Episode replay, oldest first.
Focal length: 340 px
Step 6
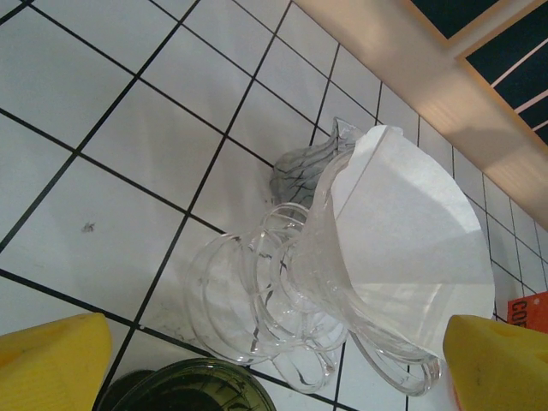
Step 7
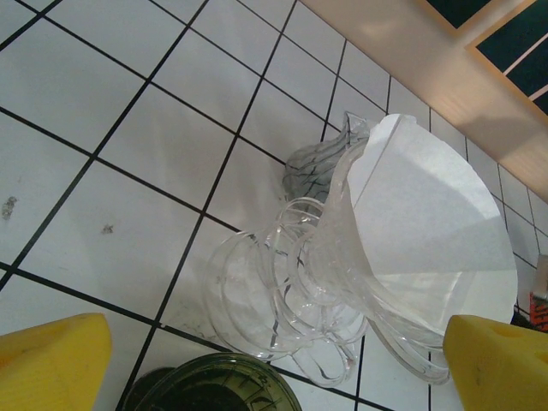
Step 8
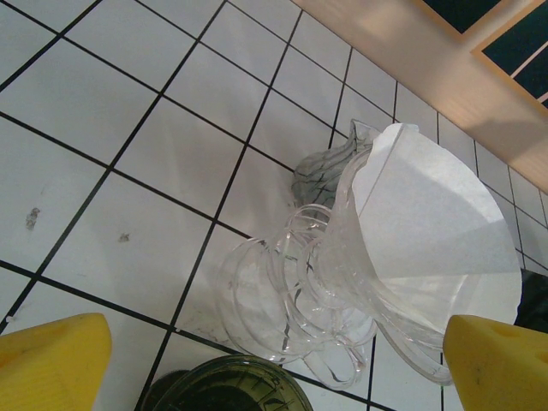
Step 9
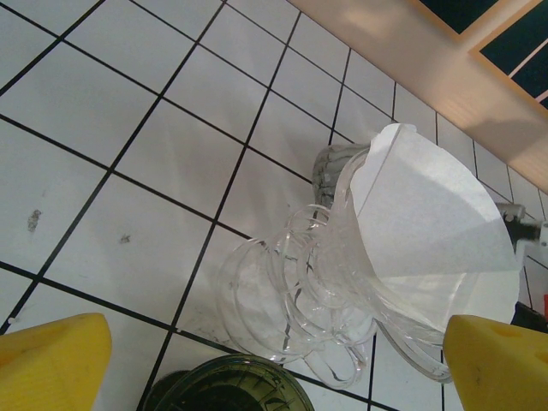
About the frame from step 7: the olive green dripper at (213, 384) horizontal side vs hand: Left.
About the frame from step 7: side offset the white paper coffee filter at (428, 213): 83 mm to the right.
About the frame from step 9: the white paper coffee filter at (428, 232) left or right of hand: Right.
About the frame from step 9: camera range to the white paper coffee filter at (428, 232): 195 mm.
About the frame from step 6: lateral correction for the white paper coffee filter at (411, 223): 74 mm to the right.
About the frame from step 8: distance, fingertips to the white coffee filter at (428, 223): 133 mm.
